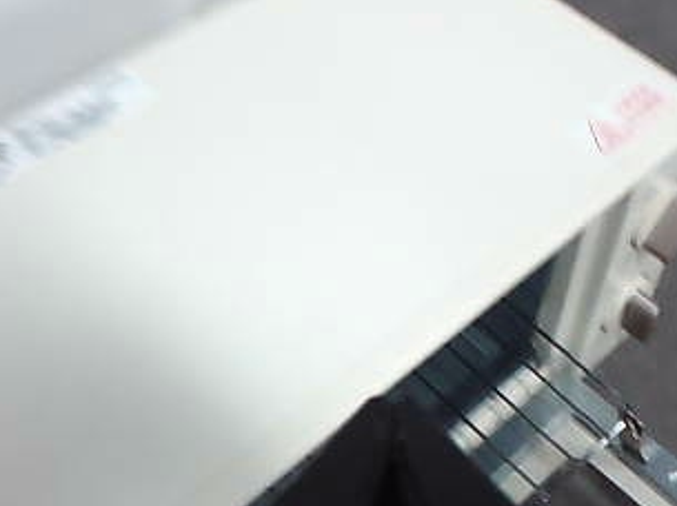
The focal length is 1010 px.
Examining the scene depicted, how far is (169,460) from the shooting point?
1.151 ft

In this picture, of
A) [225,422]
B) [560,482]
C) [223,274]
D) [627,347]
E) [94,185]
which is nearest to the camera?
[225,422]

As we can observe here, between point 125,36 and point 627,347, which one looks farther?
point 125,36

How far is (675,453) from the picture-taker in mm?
572

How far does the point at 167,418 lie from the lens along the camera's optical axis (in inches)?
14.20

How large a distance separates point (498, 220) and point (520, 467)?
165 mm

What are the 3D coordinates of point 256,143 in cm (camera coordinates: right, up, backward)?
(-3.6, 4.8, -43.8)

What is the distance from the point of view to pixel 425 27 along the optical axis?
0.483 meters

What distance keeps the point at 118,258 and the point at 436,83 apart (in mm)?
164

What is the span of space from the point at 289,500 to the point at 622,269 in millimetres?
421

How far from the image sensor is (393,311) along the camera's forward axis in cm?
38.5

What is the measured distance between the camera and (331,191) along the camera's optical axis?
1.381 ft

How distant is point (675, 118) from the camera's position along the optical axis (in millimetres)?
443

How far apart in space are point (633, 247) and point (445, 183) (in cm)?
11.6

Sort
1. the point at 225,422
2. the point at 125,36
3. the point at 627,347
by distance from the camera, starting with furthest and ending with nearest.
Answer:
the point at 125,36
the point at 627,347
the point at 225,422

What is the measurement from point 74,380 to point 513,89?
0.752 ft

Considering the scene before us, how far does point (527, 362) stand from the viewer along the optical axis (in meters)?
0.550

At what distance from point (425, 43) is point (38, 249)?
200 millimetres

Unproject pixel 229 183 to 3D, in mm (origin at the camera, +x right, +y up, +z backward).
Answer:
(-46, 29, -425)

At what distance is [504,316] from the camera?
0.549 metres

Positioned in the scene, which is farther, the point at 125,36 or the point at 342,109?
the point at 125,36

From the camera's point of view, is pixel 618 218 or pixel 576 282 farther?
pixel 576 282

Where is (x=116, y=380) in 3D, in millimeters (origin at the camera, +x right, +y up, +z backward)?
(-80, -46, -370)
